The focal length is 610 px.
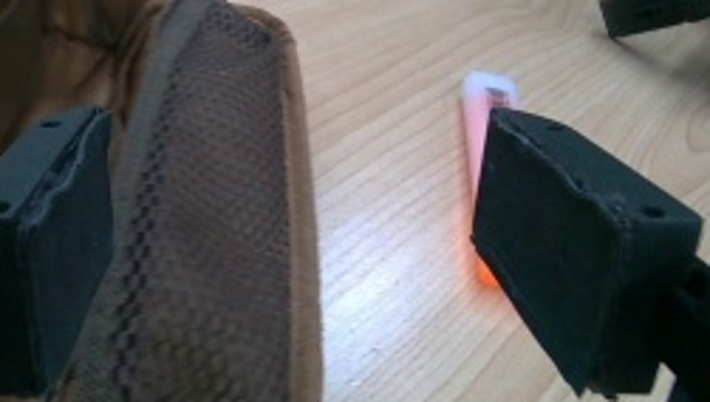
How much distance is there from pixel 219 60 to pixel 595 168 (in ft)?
0.491

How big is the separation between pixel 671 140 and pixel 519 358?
0.167 meters

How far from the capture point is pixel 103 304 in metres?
0.139

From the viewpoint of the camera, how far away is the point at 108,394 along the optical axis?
130 millimetres

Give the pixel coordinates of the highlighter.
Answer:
[485, 123]

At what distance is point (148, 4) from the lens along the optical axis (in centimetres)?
24.1

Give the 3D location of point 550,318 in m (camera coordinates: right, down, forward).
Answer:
(0.027, 0.016, 0.093)

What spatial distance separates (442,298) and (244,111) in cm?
9.8

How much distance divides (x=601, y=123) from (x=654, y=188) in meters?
0.255

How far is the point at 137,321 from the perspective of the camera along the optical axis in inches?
5.49

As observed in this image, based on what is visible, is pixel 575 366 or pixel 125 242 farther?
pixel 125 242

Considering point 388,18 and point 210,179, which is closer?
point 210,179

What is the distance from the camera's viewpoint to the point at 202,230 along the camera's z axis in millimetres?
164

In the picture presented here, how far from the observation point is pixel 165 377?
13.5 centimetres

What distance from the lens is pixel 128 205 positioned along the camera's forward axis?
0.515 feet

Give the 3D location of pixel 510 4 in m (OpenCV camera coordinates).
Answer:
(0.095, -0.122, 0.391)

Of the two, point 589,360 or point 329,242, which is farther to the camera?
point 329,242

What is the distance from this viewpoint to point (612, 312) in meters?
0.082
